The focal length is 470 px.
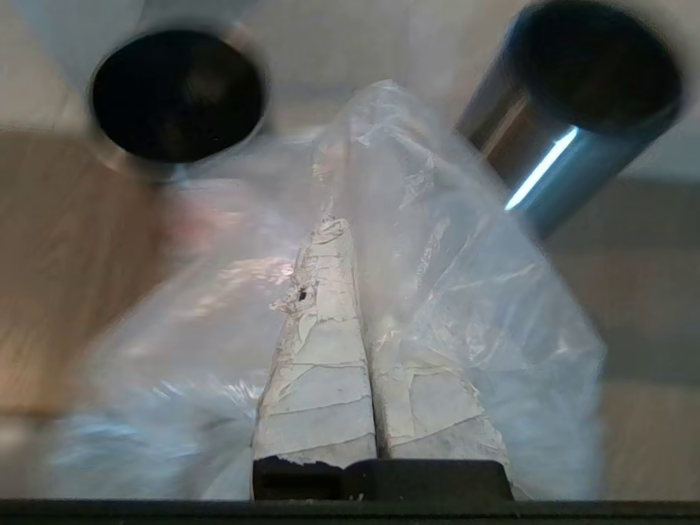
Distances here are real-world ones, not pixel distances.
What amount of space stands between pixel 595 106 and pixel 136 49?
1.867ft

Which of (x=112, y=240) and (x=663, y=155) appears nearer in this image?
(x=112, y=240)

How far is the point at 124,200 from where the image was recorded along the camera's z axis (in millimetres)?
757

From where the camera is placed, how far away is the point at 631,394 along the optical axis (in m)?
0.749

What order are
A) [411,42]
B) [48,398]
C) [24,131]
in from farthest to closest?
[411,42], [24,131], [48,398]

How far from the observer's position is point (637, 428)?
73.6cm

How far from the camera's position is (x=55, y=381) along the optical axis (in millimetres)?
649

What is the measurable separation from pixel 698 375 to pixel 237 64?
830 millimetres

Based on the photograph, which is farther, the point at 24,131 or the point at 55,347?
the point at 24,131

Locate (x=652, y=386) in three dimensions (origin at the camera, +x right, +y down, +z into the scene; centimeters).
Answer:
(46.6, 19.1, 76.3)

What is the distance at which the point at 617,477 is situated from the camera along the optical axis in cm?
70.5

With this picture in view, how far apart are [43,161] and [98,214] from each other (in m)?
0.148

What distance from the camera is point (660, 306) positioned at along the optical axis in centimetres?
80.3

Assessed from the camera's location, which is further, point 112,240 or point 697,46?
point 697,46

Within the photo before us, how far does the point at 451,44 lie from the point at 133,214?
2.246 feet

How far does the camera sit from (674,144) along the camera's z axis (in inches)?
36.39

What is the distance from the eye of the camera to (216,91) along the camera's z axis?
23.35 inches

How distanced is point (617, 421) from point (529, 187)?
1.279 ft

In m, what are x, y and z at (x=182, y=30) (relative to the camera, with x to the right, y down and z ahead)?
(-0.188, -0.259, 0.513)

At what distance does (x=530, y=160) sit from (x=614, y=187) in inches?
15.12

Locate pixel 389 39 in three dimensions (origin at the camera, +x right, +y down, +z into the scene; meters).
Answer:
(0.075, -0.435, 0.930)

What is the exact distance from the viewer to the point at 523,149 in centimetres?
57.9

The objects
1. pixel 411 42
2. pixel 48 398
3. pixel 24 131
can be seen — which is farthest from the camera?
pixel 411 42
